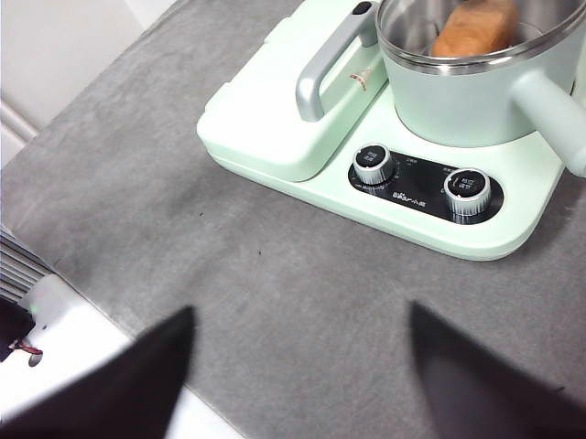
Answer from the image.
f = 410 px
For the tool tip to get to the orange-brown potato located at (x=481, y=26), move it 0.136 m to the right, 0.094 m up and 0.240 m forward.
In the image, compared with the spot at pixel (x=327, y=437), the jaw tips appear higher.
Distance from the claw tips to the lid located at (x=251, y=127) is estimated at 0.328 m.
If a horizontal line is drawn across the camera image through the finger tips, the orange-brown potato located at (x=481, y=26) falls above it.
